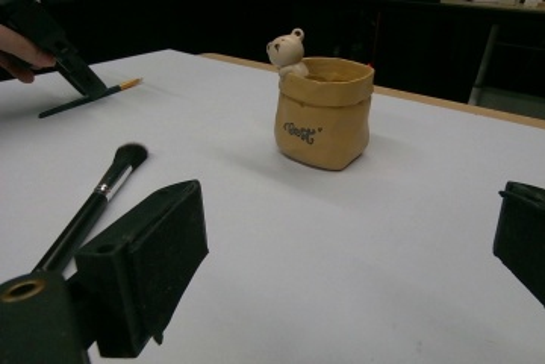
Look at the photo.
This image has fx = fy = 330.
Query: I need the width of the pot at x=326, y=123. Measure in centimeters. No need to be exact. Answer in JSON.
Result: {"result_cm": 8}
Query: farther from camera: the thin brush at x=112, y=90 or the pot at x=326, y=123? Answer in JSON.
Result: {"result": "thin brush"}
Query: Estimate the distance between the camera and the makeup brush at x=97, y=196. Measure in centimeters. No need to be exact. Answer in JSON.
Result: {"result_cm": 23}
